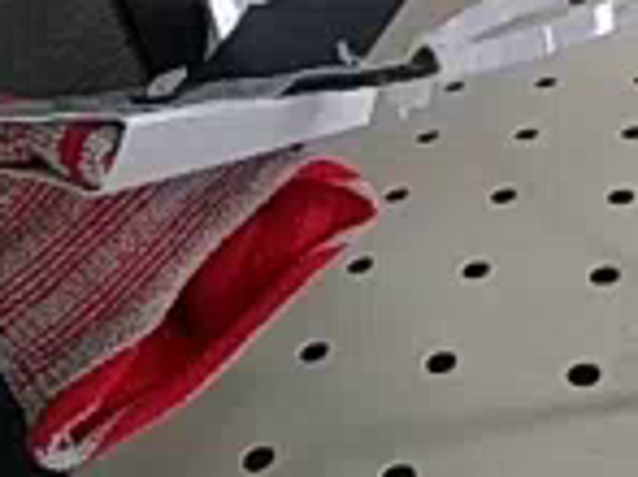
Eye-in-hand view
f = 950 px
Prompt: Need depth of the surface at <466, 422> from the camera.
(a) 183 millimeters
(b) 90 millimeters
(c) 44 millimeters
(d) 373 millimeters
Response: a

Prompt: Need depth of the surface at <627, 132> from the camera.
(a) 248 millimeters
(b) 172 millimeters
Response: a

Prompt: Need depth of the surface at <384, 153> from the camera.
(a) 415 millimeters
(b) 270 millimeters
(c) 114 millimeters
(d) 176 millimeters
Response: b

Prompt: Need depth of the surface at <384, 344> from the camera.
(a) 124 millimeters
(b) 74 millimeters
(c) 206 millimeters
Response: c

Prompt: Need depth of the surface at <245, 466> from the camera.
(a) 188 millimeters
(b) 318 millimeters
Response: a

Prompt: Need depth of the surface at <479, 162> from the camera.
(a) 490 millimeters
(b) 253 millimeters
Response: b

